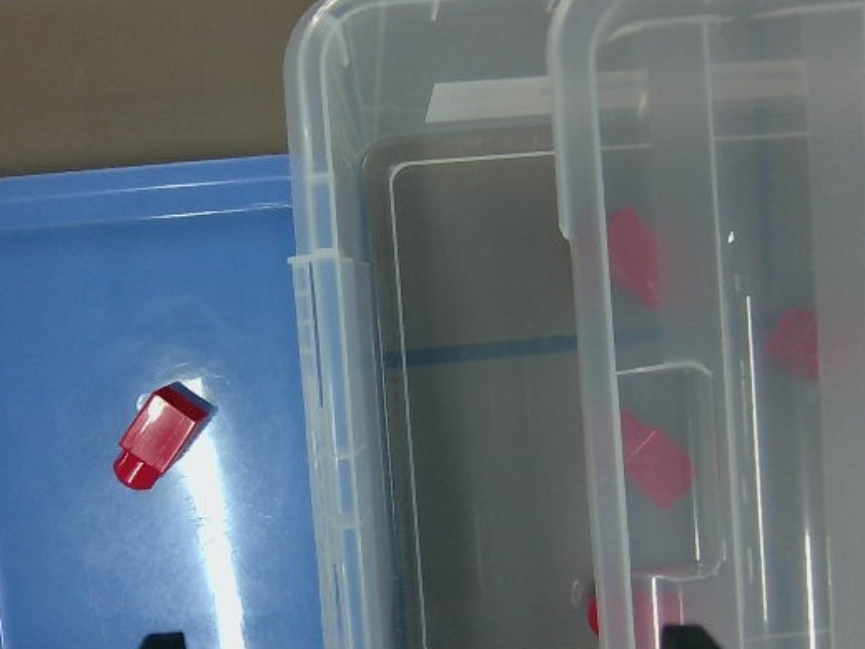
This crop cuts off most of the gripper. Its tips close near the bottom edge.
### In this wrist-cam shot, is the blue tray at pixel [4, 598] on the left or the right side of the fingers?
Left

### Along the direction of approach, how far does the blue tray at pixel [4, 598] lie ahead of the tips, in cm?
30.2 cm

